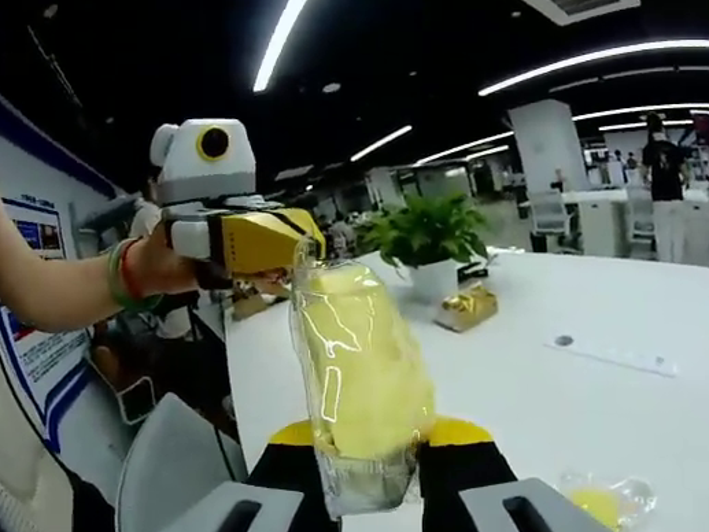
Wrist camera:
Question: Reading the photo left to right like a line of English text, do you come to the gold box near (465, 309) before or after the photo's centre?
Answer: After.

Question: If the white strip near (398, 133) and the potted plant near (431, 236) were towed in a line straight toward the camera, would the white strip near (398, 133) be in front?
Answer: No.

Question: If a spotlight crossed the photo starting at the left edge, would it light the gold box near (465, 309) before or after lighting the centre?
Answer: After.

